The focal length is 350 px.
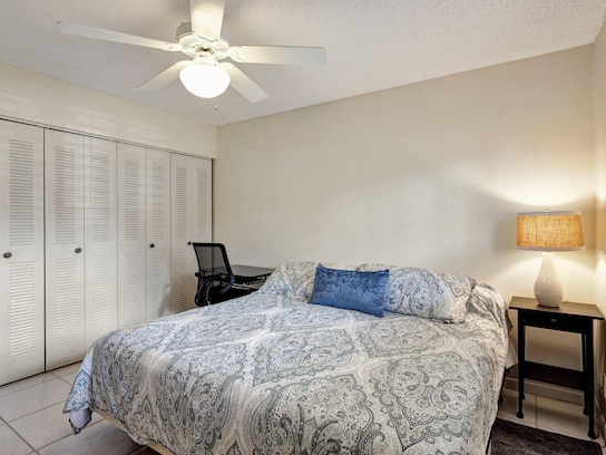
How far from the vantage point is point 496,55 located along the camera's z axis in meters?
2.46

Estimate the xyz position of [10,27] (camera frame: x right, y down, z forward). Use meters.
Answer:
(-1.81, -1.24, 2.13)

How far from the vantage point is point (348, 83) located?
9.67 ft

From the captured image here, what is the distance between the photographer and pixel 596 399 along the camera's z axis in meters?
2.18

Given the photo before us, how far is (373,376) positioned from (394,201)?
193cm

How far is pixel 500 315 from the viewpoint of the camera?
2.23 m

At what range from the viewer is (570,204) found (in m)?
2.37

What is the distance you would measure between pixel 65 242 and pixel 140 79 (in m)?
1.55

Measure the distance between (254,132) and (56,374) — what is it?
2972 millimetres

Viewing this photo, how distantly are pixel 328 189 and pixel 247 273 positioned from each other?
116cm

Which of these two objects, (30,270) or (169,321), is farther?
(30,270)

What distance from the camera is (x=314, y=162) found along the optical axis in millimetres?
3494

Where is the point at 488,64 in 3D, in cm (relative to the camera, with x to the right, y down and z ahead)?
(139, -122, 259)

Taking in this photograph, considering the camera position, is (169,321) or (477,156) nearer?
(169,321)

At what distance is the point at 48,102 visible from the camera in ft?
9.32

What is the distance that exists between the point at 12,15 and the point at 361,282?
2694mm

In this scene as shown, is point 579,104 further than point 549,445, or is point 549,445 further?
point 579,104

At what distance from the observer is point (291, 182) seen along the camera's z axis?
3664 millimetres

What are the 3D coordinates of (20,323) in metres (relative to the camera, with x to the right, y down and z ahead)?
(-2.25, 0.77, 2.75)

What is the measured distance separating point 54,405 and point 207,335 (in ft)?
4.87

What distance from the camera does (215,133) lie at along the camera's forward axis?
4311 mm

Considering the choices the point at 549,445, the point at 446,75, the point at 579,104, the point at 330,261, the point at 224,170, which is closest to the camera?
the point at 549,445

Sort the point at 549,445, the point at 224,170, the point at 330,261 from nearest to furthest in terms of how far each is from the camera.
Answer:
the point at 549,445 → the point at 330,261 → the point at 224,170
